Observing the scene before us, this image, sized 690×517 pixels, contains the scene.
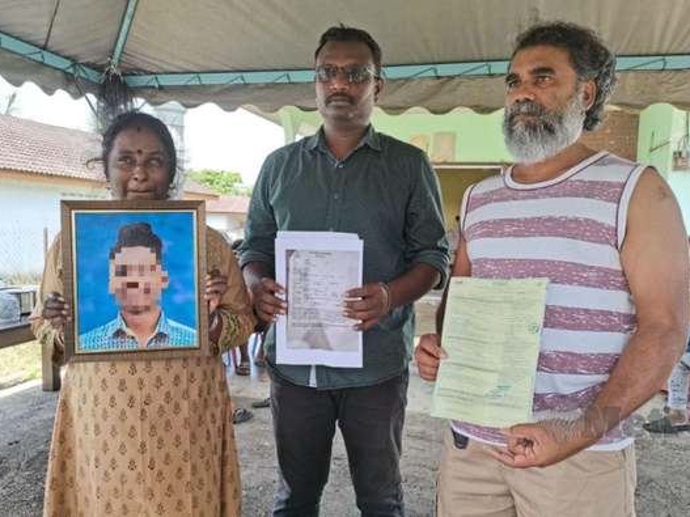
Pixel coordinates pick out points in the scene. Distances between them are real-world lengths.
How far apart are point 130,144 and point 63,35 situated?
221 cm

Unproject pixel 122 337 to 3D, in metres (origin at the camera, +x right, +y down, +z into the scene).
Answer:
(-0.65, 0.23, 1.57)

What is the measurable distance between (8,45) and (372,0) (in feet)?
7.02

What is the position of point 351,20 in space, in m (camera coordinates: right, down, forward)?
(0.04, -1.52, 3.41)

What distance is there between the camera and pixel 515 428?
4.01ft

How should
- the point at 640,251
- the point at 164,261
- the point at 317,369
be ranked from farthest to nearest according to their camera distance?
1. the point at 317,369
2. the point at 164,261
3. the point at 640,251

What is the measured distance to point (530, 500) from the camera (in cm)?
139

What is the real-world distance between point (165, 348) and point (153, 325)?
0.26 ft

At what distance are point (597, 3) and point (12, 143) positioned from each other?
1969 centimetres

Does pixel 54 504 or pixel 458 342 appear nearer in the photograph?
pixel 458 342

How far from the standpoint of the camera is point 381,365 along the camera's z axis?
2.12 metres

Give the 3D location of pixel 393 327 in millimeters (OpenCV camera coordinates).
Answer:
(196, 280, 2154)

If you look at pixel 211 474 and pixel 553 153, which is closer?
pixel 553 153

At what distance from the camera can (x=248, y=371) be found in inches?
263

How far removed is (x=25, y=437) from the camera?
455 centimetres

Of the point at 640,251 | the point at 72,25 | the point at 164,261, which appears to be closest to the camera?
the point at 640,251

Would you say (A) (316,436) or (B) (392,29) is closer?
(A) (316,436)

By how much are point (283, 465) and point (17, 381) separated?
5.62 m

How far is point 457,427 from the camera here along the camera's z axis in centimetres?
154

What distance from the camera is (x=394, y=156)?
2.22 meters

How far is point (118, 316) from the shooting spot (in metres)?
1.57

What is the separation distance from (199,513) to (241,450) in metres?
2.73

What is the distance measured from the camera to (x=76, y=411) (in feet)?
5.55
